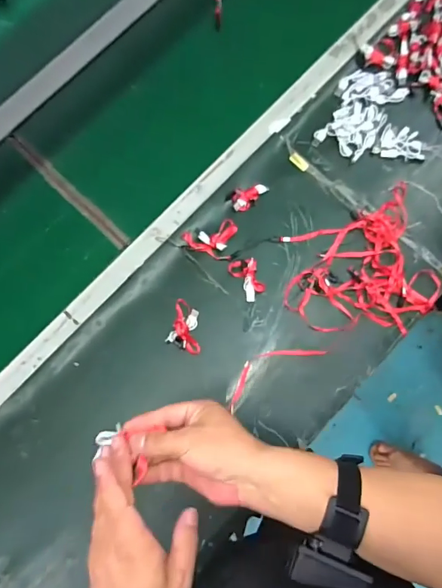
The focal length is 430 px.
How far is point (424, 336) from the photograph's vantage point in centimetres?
145.7

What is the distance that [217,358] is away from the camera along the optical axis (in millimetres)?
704

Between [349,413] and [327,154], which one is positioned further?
[349,413]

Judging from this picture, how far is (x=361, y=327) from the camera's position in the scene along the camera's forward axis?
702 mm

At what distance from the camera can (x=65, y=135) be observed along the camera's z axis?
2.836ft

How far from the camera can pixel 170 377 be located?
70.3 centimetres

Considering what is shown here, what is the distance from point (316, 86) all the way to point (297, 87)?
3.6 centimetres

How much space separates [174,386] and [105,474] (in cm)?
34.7

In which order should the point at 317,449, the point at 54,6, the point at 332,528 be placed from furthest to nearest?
the point at 317,449 > the point at 54,6 > the point at 332,528

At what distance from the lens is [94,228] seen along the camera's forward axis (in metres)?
0.758

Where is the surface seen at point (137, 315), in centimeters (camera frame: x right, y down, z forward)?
(-13.7, 3.6, 71.7)

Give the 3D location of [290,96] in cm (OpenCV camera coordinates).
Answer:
(12.6, -35.5, 80.2)

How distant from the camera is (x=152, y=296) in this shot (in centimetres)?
72.1

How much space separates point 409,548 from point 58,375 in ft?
1.847

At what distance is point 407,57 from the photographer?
80.1cm

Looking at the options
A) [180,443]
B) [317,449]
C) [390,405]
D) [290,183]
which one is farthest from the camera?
[390,405]

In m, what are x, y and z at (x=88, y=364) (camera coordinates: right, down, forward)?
(-0.217, 0.117, 0.711)

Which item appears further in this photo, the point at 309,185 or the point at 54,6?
the point at 54,6

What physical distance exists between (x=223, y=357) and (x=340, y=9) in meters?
0.994

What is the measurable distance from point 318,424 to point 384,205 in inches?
15.45

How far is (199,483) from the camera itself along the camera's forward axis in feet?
1.352

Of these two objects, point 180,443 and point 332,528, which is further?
point 180,443

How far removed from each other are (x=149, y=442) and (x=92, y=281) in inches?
15.87
